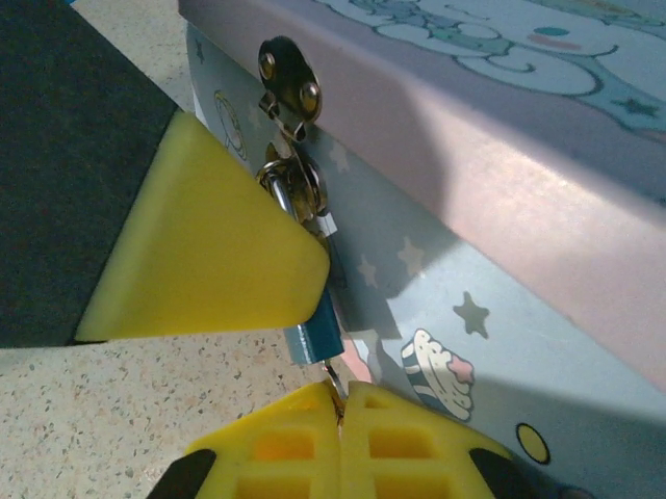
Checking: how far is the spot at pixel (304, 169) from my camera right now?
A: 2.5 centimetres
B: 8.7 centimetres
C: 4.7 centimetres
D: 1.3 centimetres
B: 8.7 centimetres

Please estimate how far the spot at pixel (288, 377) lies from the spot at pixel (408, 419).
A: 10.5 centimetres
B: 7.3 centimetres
A: 10.5 centimetres

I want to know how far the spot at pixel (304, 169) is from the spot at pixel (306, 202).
0.7 centimetres

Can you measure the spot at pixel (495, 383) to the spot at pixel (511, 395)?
0.3 centimetres

